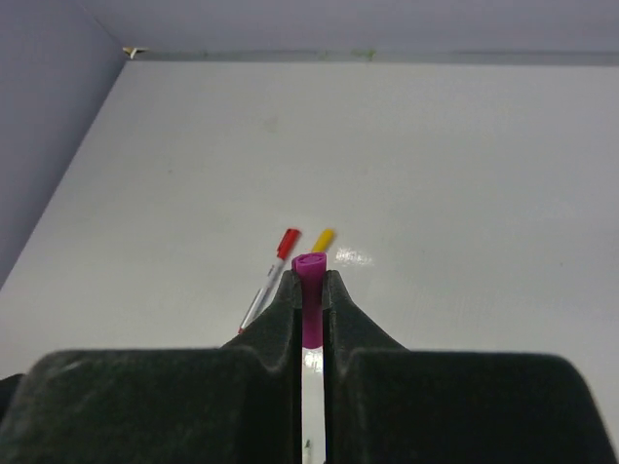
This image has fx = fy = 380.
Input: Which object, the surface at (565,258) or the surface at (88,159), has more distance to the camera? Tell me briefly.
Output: Looks like the surface at (88,159).
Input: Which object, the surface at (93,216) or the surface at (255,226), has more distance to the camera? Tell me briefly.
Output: Looks like the surface at (93,216).
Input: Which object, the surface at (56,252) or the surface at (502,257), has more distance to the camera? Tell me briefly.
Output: Looks like the surface at (56,252).
